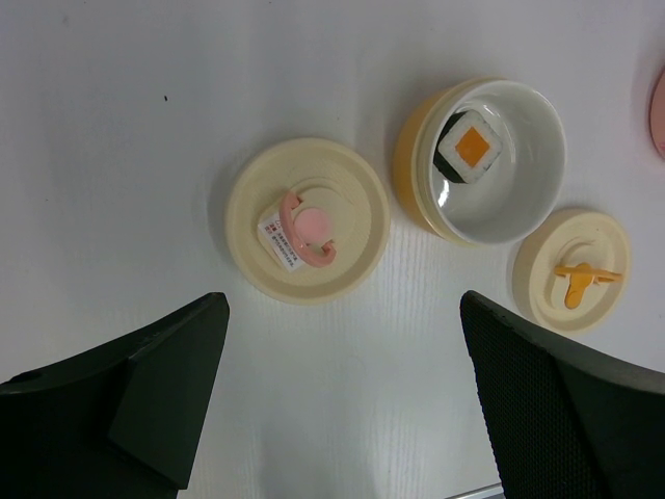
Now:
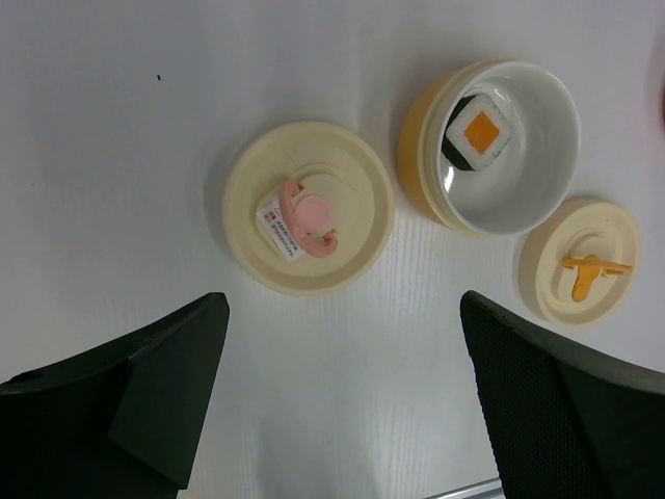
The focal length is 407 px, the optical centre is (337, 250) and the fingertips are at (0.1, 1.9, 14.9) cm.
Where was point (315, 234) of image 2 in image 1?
[314, 245]
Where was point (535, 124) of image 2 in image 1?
[524, 138]
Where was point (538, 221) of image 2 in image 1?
[529, 231]
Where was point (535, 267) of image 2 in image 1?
[528, 275]
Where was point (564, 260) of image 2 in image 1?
[557, 268]
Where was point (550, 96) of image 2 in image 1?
[537, 112]
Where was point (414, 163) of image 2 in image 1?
[407, 177]
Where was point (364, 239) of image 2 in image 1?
[361, 249]
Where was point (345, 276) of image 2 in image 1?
[343, 284]
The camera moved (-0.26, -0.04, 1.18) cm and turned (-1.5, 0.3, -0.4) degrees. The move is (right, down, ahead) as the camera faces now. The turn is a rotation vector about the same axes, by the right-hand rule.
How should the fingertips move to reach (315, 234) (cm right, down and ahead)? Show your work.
Match in image 1: (314, 245)
Lens distortion: small
Corrected for the turn = (314, 245) rotated by (1.5, -0.3, 0.4) degrees = (312, 234)
Parallax in x = 312 − 315 = -3 px, too small to triangulate
Depth ≈ 26.7 cm
Right of the camera = (x − centre x) × depth / focal length = (315 − 337) × 26.7 / 407 = -1.4 cm
Down from the camera = (y − centre y) × depth / focal length = (234 − 250) × 26.7 / 407 = -1.0 cm
Offset = (right, down, depth) − fingertips = (-1.4, -1.0, 26.7) − (0.1, 1.9, 14.9) = (-1.5, -2.9, 11.8) cm
Would closing now pinch that exact spot? no
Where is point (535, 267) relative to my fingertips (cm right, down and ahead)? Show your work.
Match in image 1: (528, 275)
Lens distortion: small
Corrected for the turn = (528, 275) rotated by (1.5, -0.3, 0.4) degrees = (525, 266)
Parallax in x = 525 − 535 = -10 px
Pixels from centre = 525 − 337 = 188 px
Depth = (focal length × move right − pixels from centre × move ahead) / parallax = (407 × (-0.26) − 188 × 1.18) / (-10) = (-105.82 − 221.84) / (-10) = -327.66 / (-10) = 32.8 cm
Right of the camera = (x − centre x) × depth / focal length = (535 − 337) × 32.8 / 407 = 16.0 cm
Down from the camera = (y − centre y) × depth / focal length = (267 − 250) × 32.8 / 407 = 1.4 cm
Offset = (right, down, depth) − fingertips = (16.0, 1.4, 32.8) − (0.1, 1.9, 14.9) = (15.9, -0.5, 17.9) cm
Would closing now pinch that exact spot? no
